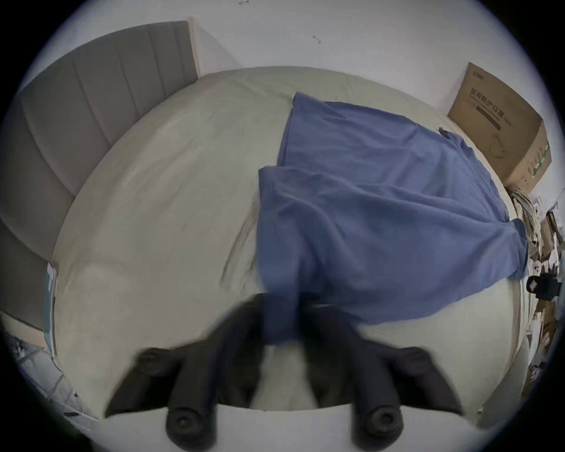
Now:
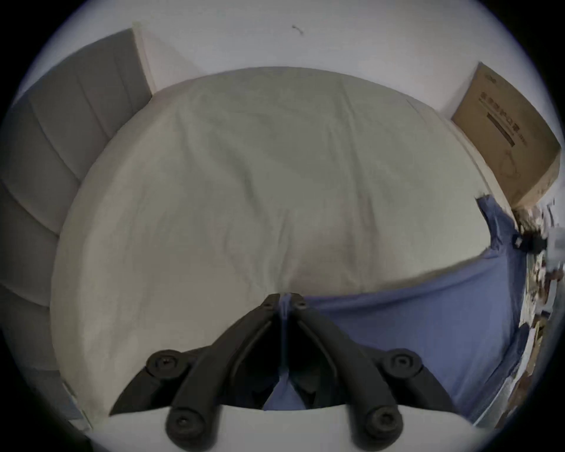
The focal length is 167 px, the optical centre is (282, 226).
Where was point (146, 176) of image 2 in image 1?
[223, 100]
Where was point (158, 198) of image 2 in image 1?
[237, 105]
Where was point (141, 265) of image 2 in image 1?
[226, 122]
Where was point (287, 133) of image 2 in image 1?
[314, 92]
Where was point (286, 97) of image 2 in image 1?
[311, 81]
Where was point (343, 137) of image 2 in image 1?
[347, 98]
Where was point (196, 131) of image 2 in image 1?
[255, 88]
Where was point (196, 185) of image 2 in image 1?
[264, 102]
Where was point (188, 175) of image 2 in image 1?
[257, 99]
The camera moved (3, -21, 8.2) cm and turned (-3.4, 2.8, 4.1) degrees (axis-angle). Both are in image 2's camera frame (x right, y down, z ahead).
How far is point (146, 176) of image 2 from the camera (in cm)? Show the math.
In image 1: (223, 100)
Lens distortion: too large to triangulate
Depth by eye: about 17.8 cm
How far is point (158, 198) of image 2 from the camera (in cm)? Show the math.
In image 1: (237, 105)
Lens distortion: too large to triangulate
Depth by eye: about 16.1 cm
